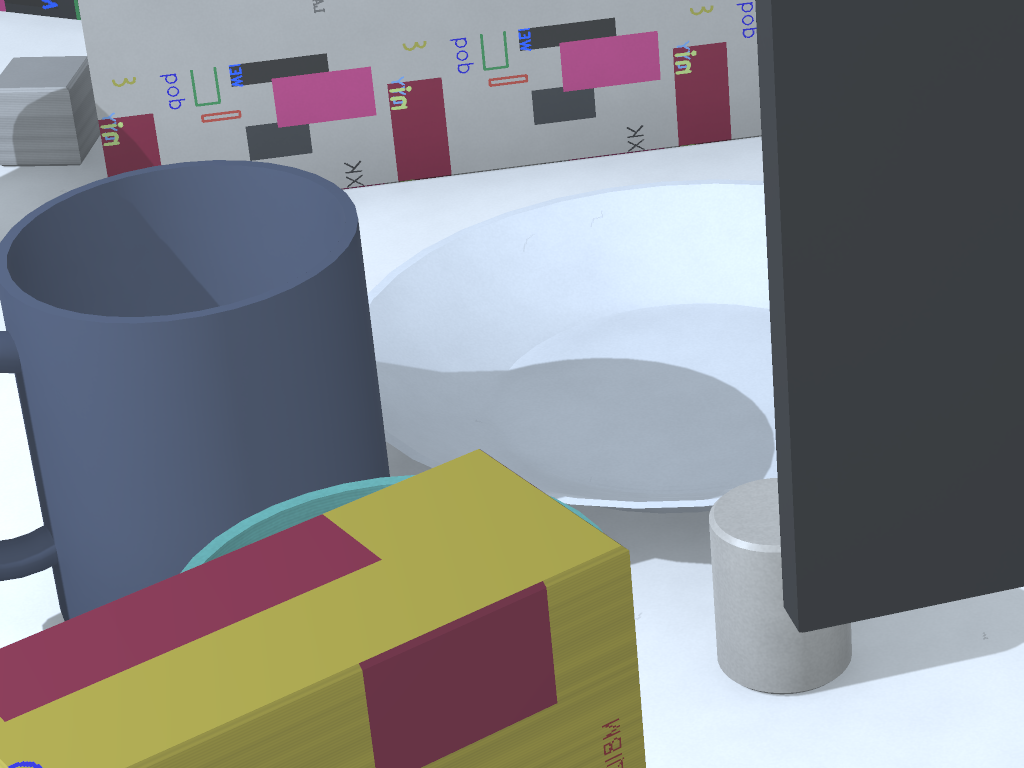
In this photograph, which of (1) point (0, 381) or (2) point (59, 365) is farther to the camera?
(1) point (0, 381)

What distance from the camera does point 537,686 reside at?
415mm

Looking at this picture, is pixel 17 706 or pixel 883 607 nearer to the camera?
pixel 17 706

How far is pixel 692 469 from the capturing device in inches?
29.47

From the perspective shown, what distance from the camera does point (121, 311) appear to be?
73.1cm

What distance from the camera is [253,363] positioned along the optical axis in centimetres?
65.6

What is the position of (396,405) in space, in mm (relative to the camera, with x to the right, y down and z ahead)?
(-31, 6, 763)

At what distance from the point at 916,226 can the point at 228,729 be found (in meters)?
0.135

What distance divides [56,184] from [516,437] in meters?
0.251

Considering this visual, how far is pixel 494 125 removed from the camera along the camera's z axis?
924 mm

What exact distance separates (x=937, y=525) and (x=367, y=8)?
1.544 ft

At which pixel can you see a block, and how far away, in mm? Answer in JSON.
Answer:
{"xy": [47, 112], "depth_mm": 955}

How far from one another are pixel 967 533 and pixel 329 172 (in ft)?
1.591

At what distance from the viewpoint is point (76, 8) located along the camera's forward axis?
3.549 ft

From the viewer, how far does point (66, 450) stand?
2.210 feet

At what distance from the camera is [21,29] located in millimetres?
1080

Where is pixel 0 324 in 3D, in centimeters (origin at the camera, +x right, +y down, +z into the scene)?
(-15.5, -1.8, 86.6)
